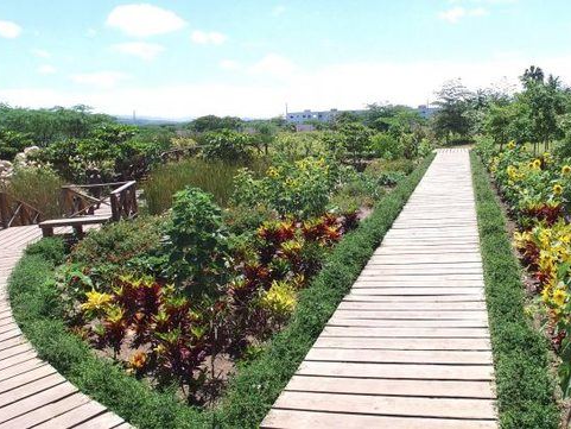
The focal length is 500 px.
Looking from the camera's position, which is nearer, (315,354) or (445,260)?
(315,354)

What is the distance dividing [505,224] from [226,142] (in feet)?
29.6

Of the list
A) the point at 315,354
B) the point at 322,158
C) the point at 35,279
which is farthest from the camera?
the point at 322,158

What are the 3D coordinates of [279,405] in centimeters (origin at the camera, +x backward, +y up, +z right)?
(-299, -114, -3)

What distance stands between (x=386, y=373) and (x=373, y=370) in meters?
0.10

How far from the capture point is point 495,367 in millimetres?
3080

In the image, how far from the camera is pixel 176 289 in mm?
4038

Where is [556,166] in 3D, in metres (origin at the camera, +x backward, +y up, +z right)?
(-7.15, 0.70, 4.01)

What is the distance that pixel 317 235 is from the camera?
610 centimetres

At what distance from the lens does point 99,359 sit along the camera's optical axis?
3.65 m

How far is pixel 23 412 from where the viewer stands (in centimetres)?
307

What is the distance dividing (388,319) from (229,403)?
5.36 ft

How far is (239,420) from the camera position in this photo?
2847 millimetres

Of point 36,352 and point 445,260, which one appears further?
point 445,260

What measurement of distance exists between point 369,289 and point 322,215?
214cm

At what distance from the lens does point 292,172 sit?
820cm

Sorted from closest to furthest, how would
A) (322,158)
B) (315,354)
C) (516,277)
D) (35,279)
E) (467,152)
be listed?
(315,354) < (516,277) < (35,279) < (322,158) < (467,152)

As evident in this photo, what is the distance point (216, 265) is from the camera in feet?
12.8

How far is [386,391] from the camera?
118 inches

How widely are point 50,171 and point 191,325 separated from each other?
10.6m

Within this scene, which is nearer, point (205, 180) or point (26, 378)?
point (26, 378)

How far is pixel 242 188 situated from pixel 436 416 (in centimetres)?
654

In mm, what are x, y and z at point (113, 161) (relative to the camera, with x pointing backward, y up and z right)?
(-14544, 1522, -4886)
